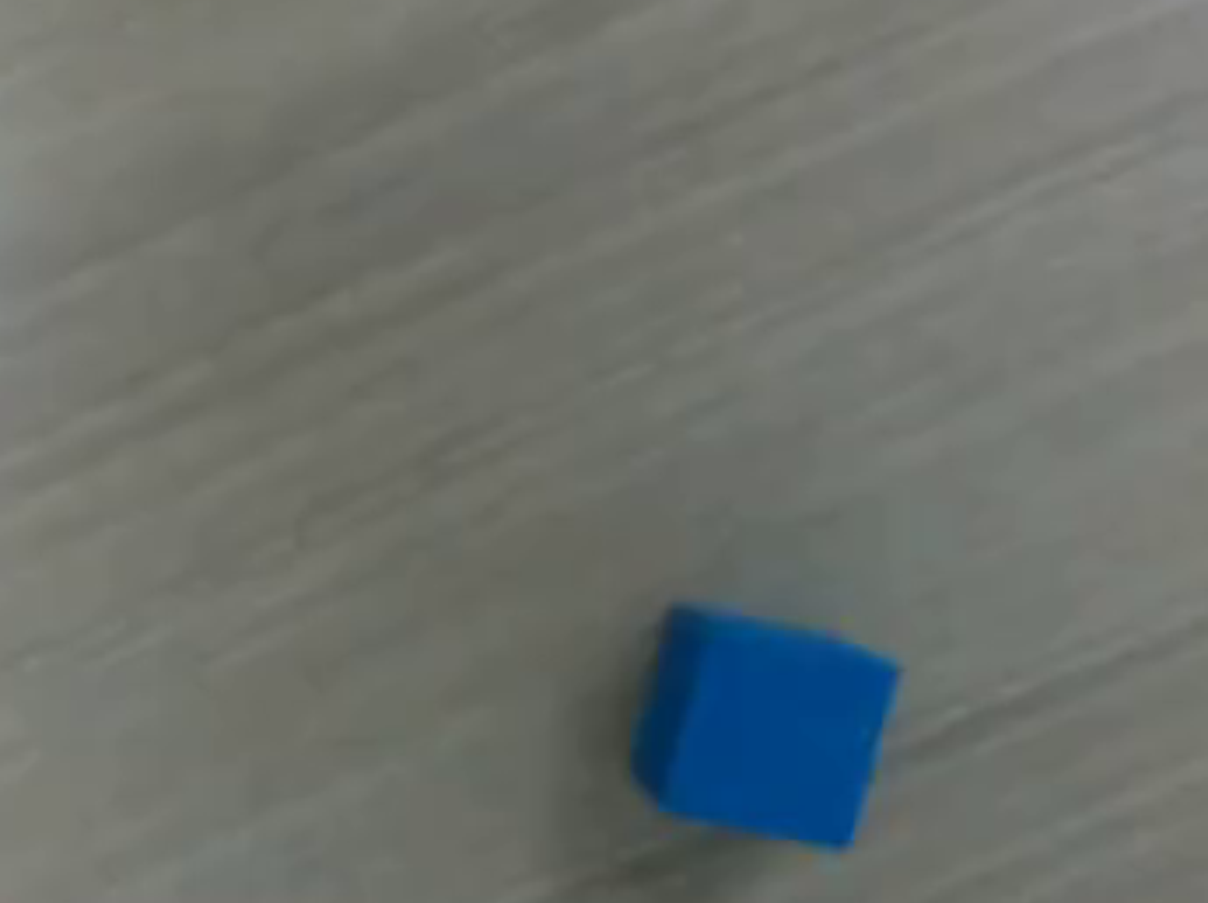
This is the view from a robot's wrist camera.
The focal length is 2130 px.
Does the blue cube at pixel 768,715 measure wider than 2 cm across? Yes
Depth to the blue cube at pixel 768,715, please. 269 mm
